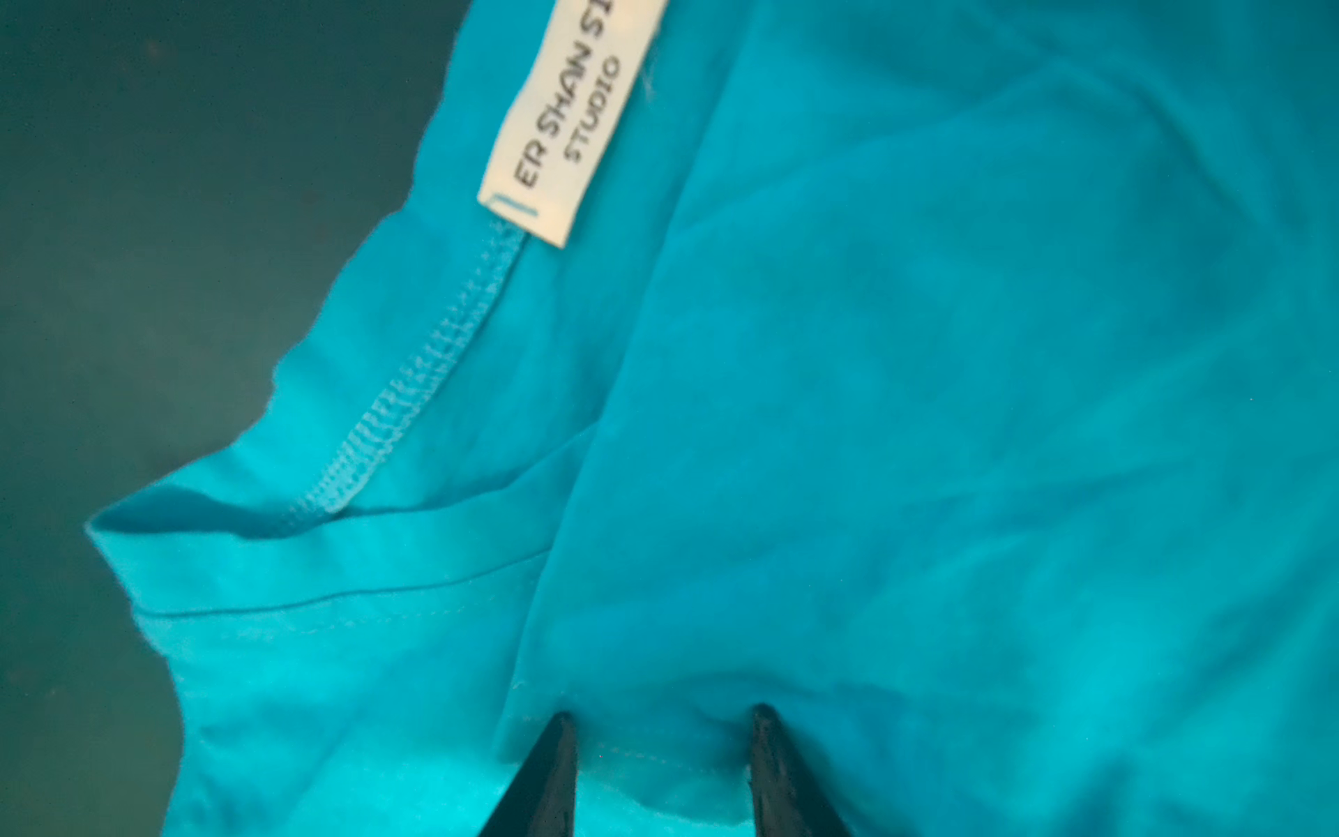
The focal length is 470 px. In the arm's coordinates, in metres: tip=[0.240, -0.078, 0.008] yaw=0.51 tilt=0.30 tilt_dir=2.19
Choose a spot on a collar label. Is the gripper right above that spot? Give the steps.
Collar label: pixel (572, 116)
Going straight down, the gripper lands at: (660, 707)
Offset right in the image ~ -0.014 m
Offset up in the image ~ 0.100 m
Image right, in the arm's axes = (cos(yaw), sin(yaw)) = (cos(0.51), sin(0.51)) = (0.873, 0.488)
Image up, in the arm's axes = (-sin(yaw), cos(yaw)) = (-0.488, 0.873)
Move = offset right * image right + offset up * image up = -0.014 * (0.873, 0.488) + 0.100 * (-0.488, 0.873) = (-0.061, 0.080) m
Target = tip + move = (0.240, -0.078) + (-0.061, 0.080) = (0.179, 0.002) m
Length of the move = sqrt((-0.061)**2 + 0.080**2) = 0.101 m
Lined up (within 0.02 m)? 0.101 >= 0.02, so no
